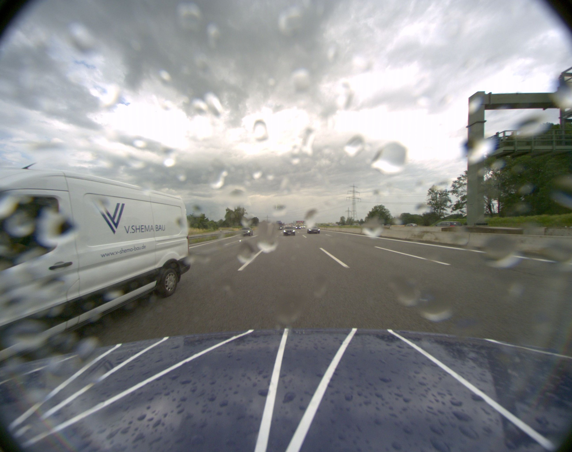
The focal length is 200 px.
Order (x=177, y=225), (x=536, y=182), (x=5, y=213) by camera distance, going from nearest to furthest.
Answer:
(x=5, y=213) → (x=177, y=225) → (x=536, y=182)

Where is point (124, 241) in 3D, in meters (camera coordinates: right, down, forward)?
(-2.73, 0.23, 3.36)

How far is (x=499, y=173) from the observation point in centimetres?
6649

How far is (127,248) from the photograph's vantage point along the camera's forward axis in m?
3.44

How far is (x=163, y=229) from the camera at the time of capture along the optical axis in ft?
14.6

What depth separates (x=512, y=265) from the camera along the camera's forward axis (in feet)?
24.1

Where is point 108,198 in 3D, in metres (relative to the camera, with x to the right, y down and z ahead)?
(-2.82, -0.47, 3.17)

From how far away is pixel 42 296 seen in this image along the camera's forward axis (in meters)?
2.22

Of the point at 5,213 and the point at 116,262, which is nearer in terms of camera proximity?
the point at 5,213

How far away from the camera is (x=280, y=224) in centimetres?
7434

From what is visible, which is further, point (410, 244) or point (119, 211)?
point (410, 244)

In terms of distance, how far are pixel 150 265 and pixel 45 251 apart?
160 centimetres

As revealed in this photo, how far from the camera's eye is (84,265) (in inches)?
106

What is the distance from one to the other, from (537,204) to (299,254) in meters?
99.9

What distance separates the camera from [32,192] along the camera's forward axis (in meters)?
2.32

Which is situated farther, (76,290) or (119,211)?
(119,211)

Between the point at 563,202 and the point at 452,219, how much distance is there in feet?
93.2

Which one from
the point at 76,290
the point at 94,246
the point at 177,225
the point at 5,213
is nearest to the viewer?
the point at 5,213

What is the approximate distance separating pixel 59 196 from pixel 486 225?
1915cm

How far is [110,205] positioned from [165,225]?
138 cm

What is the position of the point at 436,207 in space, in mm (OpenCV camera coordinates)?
(58188, -8146, 78457)

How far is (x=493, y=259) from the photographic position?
848 cm

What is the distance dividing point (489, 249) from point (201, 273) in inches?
547
